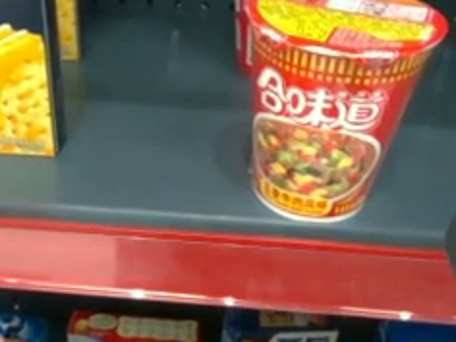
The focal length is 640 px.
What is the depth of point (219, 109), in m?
0.43
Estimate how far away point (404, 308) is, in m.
0.34
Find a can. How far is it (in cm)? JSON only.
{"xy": [346, 37], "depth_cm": 27.8}
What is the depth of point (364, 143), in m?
0.30
